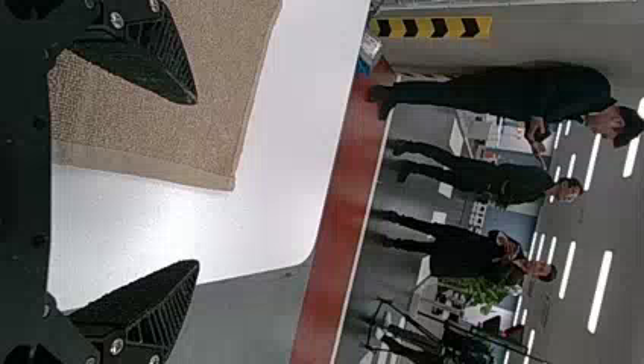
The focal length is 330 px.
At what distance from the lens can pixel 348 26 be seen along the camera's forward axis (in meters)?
0.48

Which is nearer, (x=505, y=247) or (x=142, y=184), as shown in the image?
(x=142, y=184)

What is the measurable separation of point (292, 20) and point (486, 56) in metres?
2.39

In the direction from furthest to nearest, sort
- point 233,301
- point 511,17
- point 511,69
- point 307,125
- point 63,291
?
point 511,69
point 511,17
point 233,301
point 307,125
point 63,291

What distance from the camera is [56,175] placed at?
0.20 metres

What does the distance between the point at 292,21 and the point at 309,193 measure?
0.22m

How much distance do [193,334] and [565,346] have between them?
6981 millimetres

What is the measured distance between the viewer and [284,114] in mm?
390

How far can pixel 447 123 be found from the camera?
219.47 inches

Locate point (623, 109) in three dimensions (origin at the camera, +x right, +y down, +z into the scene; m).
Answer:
(1.935, -0.462, 2.135)

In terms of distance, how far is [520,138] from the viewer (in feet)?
32.86

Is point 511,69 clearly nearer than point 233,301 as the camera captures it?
No

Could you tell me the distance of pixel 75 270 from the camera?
224mm

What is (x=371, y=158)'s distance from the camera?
9.648 ft

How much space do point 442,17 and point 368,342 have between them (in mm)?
3573

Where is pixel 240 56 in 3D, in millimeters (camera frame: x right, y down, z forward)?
(-82, -118, 314)

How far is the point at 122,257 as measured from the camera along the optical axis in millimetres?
251

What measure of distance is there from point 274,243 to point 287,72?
0.693 feet

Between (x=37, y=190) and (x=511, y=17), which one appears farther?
(x=511, y=17)

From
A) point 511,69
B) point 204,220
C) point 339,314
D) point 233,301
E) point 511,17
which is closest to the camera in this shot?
point 204,220

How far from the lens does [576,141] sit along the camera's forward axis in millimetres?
8729

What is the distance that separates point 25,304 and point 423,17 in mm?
2405

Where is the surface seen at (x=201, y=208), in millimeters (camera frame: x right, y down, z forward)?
(-118, 26, 309)
